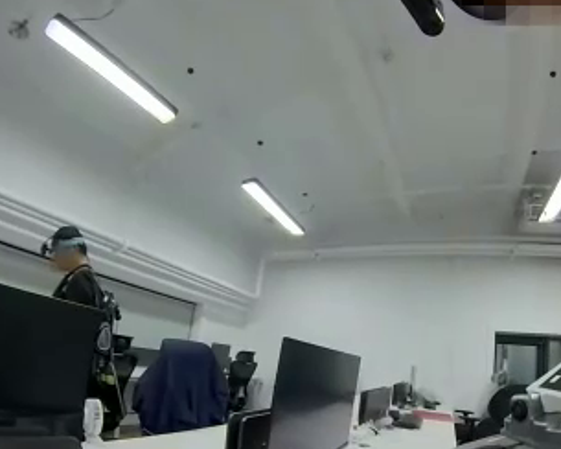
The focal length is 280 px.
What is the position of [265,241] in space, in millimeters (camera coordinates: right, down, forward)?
(-286, 327, 5396)

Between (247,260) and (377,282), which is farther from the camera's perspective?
(247,260)

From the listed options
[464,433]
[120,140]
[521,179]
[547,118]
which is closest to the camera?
[464,433]

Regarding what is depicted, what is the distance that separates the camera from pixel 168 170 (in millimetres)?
3976

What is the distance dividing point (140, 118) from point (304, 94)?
1879 mm

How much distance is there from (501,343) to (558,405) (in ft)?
13.018

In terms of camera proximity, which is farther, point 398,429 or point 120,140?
point 120,140

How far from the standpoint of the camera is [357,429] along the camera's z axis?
1284mm

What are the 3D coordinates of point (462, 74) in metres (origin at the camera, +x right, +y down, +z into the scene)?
(1.490, -1.423, 2.112)

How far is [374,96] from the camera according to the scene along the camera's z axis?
2471 mm

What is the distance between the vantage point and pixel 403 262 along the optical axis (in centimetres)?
383.2

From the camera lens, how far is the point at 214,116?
317.4cm

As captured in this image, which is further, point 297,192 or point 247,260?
point 247,260

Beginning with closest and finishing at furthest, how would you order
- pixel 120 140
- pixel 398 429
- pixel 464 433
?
pixel 398 429
pixel 464 433
pixel 120 140

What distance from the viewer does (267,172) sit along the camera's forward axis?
12.610ft

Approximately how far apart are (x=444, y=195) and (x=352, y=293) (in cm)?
194.1

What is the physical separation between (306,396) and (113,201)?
3.581 m

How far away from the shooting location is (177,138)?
11.069 ft

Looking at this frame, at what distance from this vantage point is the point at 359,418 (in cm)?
134.3

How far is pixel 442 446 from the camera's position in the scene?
102.7 centimetres

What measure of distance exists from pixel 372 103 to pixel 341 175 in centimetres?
123.5

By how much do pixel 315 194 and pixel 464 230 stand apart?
223.8cm

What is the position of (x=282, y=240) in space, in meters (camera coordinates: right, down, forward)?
(0.030, 0.283, 5.192)
